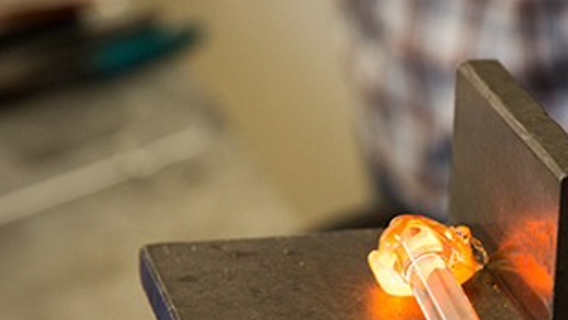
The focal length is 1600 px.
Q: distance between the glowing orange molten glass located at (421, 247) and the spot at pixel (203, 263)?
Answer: 6.2 centimeters
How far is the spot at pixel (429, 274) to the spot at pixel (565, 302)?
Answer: 3.5 centimeters
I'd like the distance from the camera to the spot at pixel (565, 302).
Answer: 37.9 centimeters
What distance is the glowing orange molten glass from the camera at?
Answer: 40.1 centimeters
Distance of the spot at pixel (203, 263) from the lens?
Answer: 42.2 centimeters
